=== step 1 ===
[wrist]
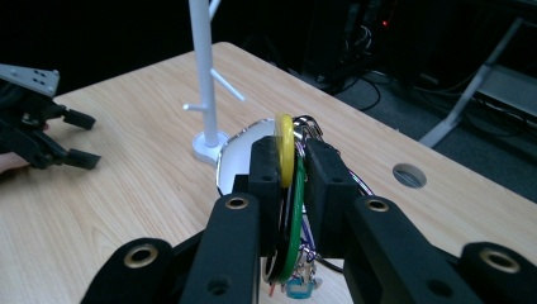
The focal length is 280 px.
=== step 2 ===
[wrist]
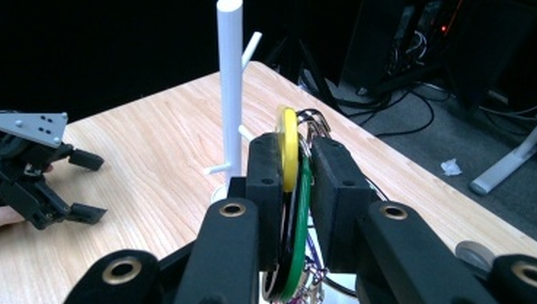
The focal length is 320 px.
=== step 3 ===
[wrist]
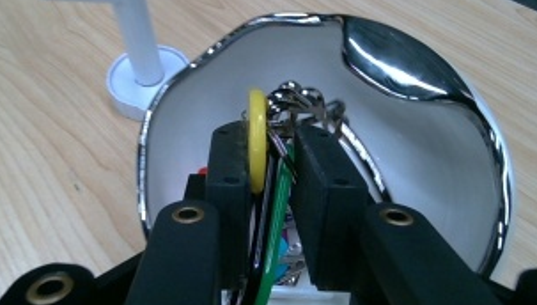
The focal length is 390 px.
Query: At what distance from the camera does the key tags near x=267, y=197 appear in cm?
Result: 9
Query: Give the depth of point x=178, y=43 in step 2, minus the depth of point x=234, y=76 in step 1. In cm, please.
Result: 47
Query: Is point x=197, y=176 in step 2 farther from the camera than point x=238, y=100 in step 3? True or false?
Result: true
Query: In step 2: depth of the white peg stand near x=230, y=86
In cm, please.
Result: 29
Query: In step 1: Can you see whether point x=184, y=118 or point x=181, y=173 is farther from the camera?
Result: point x=184, y=118
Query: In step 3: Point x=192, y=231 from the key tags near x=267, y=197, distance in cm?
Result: 3
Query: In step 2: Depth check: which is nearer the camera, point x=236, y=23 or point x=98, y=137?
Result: point x=236, y=23
